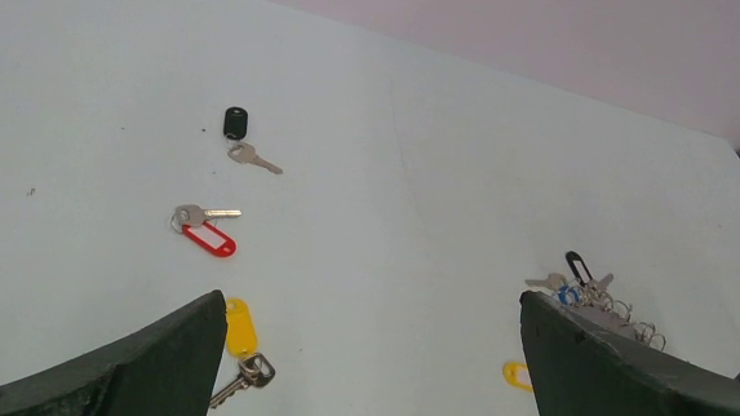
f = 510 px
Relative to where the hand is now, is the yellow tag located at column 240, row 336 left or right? Left.
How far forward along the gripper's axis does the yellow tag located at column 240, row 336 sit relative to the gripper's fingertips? 106 mm.
